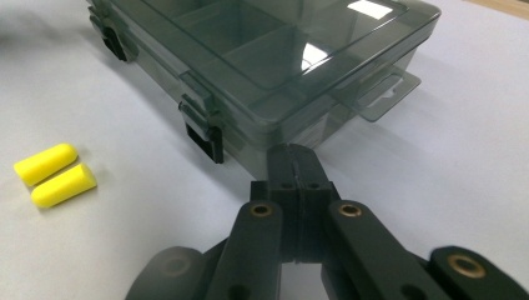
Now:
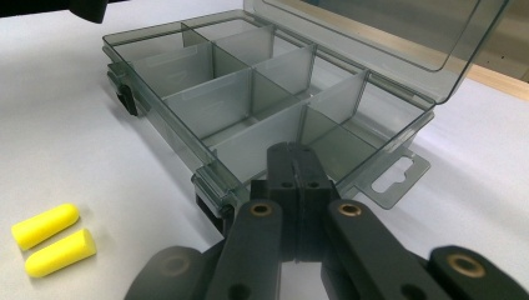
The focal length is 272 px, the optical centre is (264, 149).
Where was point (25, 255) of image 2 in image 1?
[30, 190]
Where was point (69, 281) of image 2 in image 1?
[74, 211]
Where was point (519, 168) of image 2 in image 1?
[519, 88]
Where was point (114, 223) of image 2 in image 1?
[111, 160]
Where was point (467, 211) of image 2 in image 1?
[460, 131]
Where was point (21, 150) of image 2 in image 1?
[15, 101]
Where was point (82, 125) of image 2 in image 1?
[72, 74]
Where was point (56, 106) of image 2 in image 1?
[44, 58]
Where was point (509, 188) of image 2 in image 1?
[506, 107]
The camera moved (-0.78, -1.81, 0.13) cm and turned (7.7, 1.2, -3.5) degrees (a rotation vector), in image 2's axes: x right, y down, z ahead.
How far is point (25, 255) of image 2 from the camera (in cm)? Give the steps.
In image 1: (30, 190)
Lens distortion: small
Corrected for the turn = (30, 190) rotated by (-7.7, -1.2, 3.5) degrees = (10, 214)
Disparity in y = 214 − 255 = -41 px
Pixels from centre = 214 − 149 = 65 px
Depth = (focal length × move down − pixels from centre × move ahead) ÷ disparity = (272 × (-1.81) − 65 × 0.13) ÷ (-41) = (-492.32 − 8.45) ÷ (-41) = -500.77 ÷ (-41) = 12.2 cm
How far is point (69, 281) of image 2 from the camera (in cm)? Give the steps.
In image 1: (74, 211)
Lens distortion: small
Corrected for the turn = (74, 211) rotated by (-7.7, -1.2, 3.5) degrees = (53, 239)
Disparity in y = 239 − 281 = -42 px
Pixels from centre = 239 − 149 = 90 px
Depth = (focal length × move down − pixels from centre × move ahead) ÷ disparity = (272 × (-1.81) − 90 × 0.13) ÷ (-42) = (-492.32 − 11.7) ÷ (-42) = -504.02 ÷ (-42) = 12.0 cm
